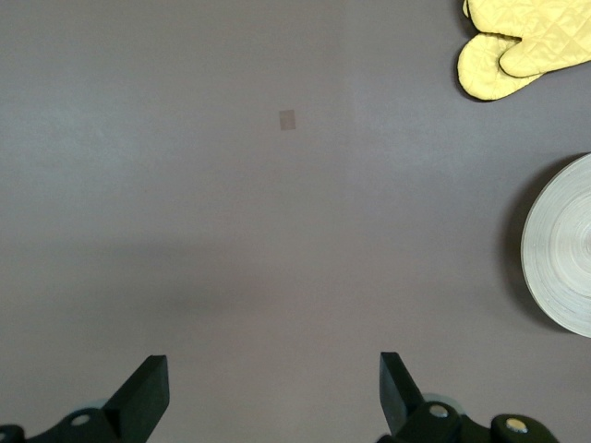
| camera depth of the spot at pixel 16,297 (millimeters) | 594 |
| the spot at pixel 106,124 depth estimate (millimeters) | 561 |
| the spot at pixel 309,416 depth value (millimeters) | 612 |
